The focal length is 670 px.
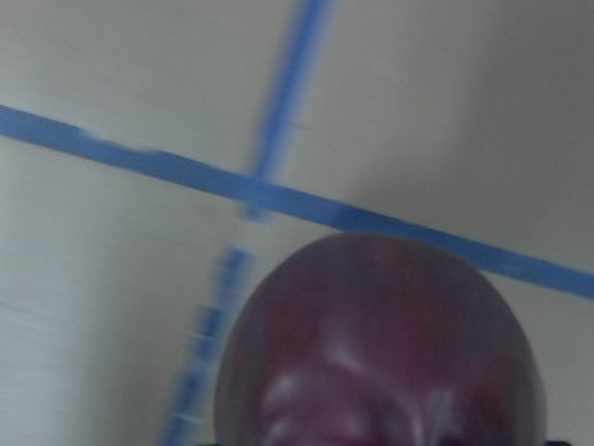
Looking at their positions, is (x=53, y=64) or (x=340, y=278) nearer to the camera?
(x=340, y=278)

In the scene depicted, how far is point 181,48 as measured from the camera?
23.9 centimetres

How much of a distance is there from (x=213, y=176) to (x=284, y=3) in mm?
66

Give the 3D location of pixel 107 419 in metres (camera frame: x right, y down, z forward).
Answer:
(-0.073, 0.076, 0.261)

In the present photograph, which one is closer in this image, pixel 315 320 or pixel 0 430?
pixel 315 320

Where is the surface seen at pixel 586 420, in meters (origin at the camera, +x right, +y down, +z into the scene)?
(0.119, 0.082, 0.270)

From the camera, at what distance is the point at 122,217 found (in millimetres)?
248

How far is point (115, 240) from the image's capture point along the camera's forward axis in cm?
24.9

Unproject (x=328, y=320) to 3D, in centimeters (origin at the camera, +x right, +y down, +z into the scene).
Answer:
(0.7, 2.0, 13.6)

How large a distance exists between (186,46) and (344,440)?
0.162 m

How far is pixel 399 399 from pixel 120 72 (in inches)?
6.50

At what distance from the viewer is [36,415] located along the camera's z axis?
10.21 inches

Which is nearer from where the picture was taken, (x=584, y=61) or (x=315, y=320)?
(x=315, y=320)

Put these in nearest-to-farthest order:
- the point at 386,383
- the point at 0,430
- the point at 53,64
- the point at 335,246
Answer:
the point at 386,383 → the point at 335,246 → the point at 53,64 → the point at 0,430

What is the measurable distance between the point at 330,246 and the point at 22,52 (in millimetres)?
146

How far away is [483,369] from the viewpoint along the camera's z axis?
13.3cm

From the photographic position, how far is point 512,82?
246mm

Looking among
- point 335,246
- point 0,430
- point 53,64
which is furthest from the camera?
point 0,430

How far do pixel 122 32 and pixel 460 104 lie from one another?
124 millimetres

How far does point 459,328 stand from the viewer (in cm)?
13.6

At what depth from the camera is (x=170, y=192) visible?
0.811ft

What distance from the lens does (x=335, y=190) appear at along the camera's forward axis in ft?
0.818

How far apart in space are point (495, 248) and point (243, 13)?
0.128 meters
